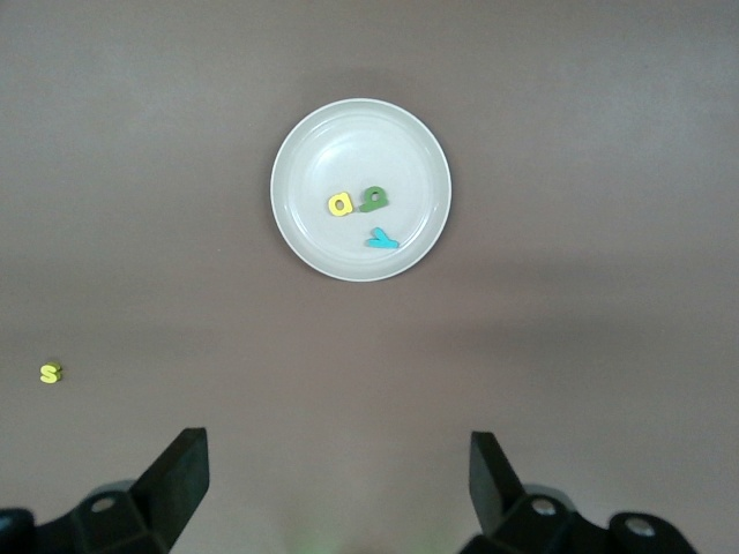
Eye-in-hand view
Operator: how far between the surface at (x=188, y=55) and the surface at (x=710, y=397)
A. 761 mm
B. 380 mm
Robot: A
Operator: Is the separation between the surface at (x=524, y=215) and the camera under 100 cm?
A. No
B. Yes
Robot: B
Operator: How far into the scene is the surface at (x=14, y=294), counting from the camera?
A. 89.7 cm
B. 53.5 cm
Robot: B
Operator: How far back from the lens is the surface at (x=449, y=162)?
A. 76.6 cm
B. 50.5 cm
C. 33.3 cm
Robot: B
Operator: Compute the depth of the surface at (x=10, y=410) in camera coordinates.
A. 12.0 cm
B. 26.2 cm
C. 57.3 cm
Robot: C
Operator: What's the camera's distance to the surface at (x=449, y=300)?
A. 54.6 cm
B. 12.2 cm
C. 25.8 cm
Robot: A
